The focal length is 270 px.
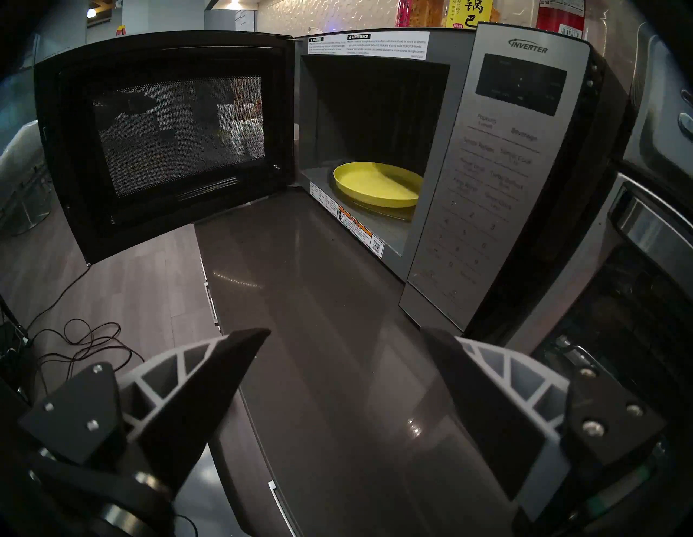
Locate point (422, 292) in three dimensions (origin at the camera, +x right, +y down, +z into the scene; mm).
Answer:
(88, 33, 286)

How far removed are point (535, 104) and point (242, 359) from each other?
0.716 feet

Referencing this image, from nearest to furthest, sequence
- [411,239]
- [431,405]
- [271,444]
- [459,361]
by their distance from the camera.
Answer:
[459,361] → [271,444] → [431,405] → [411,239]

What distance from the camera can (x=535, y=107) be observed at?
14.5cm

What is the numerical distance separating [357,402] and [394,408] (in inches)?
1.40

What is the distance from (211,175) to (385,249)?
1.166 feet

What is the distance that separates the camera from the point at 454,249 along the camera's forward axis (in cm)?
23.4

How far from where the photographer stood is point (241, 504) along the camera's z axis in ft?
2.357

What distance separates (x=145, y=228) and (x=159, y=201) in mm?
60

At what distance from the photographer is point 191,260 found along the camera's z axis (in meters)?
1.663

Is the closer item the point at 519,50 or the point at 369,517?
the point at 519,50

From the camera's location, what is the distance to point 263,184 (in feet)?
1.775

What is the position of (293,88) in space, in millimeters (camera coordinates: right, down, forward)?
(-94, -334, 477)

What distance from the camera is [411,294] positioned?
30.3 centimetres

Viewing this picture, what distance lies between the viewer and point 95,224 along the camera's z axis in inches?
14.42

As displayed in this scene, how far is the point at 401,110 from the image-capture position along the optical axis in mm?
631

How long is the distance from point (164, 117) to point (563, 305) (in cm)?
55.9

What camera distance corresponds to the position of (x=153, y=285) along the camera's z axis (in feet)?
4.801

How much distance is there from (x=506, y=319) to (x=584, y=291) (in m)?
0.075

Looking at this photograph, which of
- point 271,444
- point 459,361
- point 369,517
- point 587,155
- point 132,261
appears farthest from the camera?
point 132,261

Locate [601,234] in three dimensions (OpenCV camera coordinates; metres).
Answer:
(0.155, -0.017, 0.132)

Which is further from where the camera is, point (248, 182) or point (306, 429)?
point (248, 182)

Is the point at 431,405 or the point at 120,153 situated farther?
the point at 120,153
